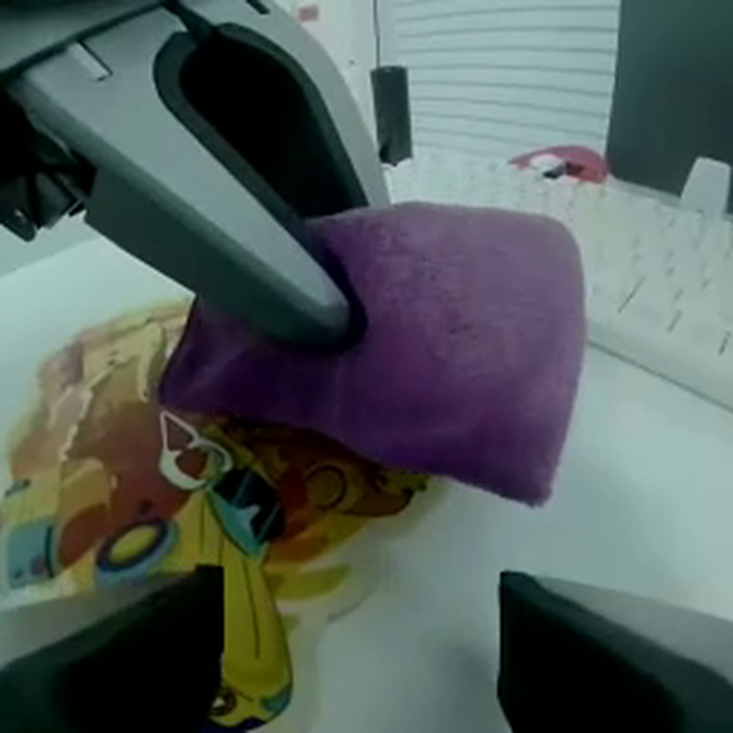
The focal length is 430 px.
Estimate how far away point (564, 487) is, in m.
0.137
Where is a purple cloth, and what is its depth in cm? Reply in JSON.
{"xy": [441, 343], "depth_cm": 11.4}
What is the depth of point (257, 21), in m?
0.124
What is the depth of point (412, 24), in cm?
51.1
